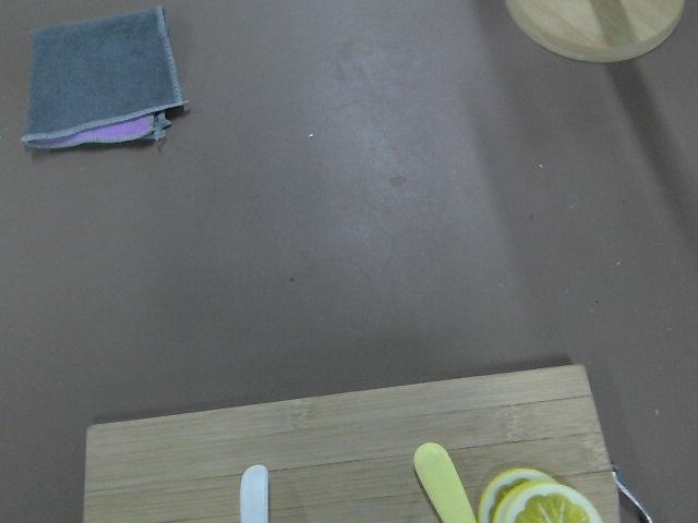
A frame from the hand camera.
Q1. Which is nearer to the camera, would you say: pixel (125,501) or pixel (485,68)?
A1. pixel (125,501)

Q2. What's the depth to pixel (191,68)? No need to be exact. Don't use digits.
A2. forty-four centimetres

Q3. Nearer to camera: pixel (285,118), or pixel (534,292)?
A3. pixel (534,292)

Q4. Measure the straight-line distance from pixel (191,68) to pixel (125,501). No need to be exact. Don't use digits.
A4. thirty-four centimetres

